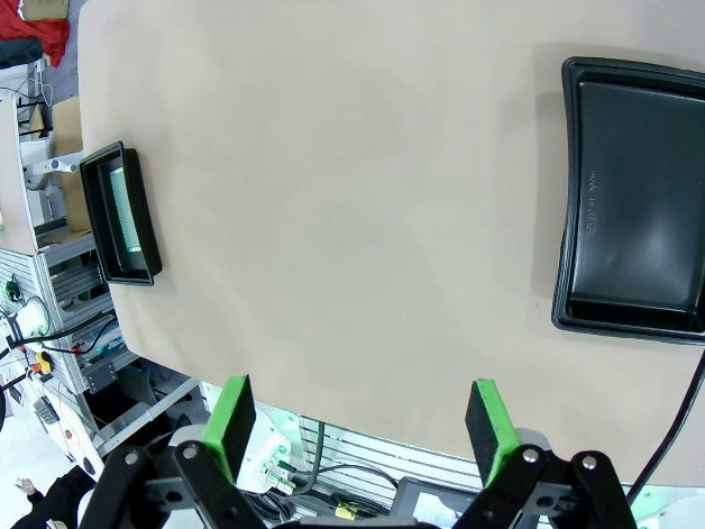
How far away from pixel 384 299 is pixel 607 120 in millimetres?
240

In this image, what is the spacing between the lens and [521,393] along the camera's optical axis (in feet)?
1.071

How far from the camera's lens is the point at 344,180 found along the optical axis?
1.117ft

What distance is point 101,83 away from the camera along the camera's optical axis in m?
0.451

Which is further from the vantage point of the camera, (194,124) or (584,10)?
(194,124)

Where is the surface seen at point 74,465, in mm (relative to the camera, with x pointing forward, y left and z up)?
(1775, 1677, -1193)

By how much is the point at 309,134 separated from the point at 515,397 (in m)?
0.300

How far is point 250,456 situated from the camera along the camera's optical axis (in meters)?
0.645

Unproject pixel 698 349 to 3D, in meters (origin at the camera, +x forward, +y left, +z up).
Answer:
(0.239, -0.289, -0.069)

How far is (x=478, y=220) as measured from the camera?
30.0 centimetres

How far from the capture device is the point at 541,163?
265 mm

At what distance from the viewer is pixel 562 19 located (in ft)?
0.724

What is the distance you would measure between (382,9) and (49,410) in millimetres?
2098

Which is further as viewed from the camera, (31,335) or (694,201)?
(31,335)

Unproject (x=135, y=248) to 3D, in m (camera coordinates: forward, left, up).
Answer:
(0.511, 0.307, 0.024)

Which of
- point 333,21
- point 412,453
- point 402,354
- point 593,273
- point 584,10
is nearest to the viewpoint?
point 584,10

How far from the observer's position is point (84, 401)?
204.0cm

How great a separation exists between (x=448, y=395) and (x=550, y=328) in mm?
120

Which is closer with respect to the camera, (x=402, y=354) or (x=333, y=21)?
(x=333, y=21)

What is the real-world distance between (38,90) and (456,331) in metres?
3.368

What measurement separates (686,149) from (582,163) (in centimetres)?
8.6

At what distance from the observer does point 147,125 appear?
429 millimetres

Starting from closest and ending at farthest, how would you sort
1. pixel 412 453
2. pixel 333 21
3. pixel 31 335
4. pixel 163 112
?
pixel 333 21 → pixel 163 112 → pixel 412 453 → pixel 31 335
